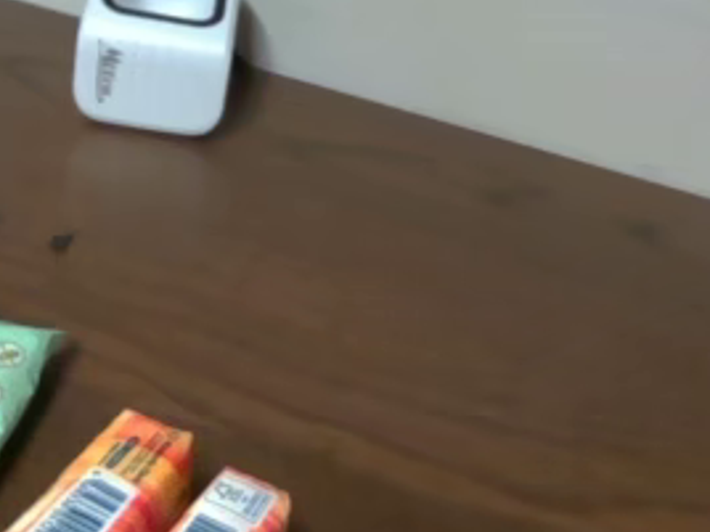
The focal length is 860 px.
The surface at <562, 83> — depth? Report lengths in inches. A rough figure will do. roughly 23 in
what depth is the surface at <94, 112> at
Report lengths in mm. roughly 499 mm
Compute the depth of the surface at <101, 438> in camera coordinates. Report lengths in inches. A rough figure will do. roughly 10 in
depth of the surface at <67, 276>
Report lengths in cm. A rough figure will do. roughly 39 cm
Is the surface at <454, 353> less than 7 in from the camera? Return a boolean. false
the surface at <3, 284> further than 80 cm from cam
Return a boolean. false
